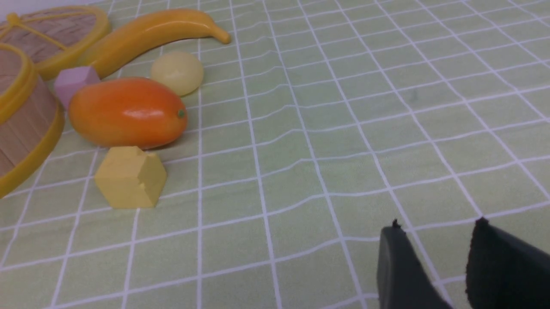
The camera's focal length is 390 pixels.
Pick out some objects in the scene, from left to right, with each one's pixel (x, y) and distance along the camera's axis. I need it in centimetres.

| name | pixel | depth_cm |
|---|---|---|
| brown basket | [32, 119] | 35.9 |
| round wooden lid | [53, 39] | 50.9 |
| purple block | [68, 82] | 40.4 |
| yellow block | [128, 177] | 28.6 |
| yellow banana | [144, 33] | 48.8 |
| orange papaya | [144, 113] | 32.6 |
| pale yellow ball | [182, 72] | 40.7 |

